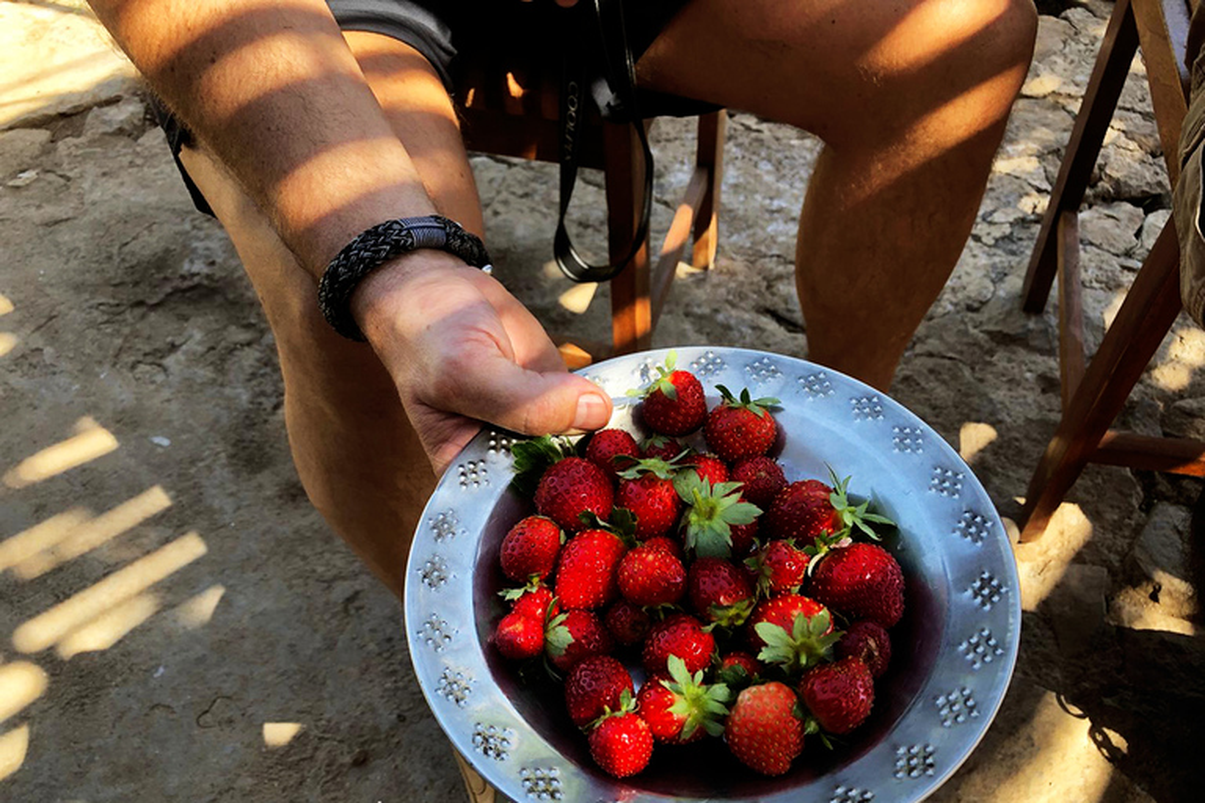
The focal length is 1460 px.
I'd like to know the width of the red strawberry @ 791,632.
0.033 meters
At what distance from the camera does the red strawberry @ 791,632 appear?
0.520 meters
Is the black braided bracelet @ 383,253's width bigger than 0.03 meters? Write 1 for yes and 0 for no.
1
How wide is the strawberry @ 766,728, so I know how far to open the claw?
0.026 meters
What distance separates the black braided bracelet @ 383,253 from the camera?
0.584 meters
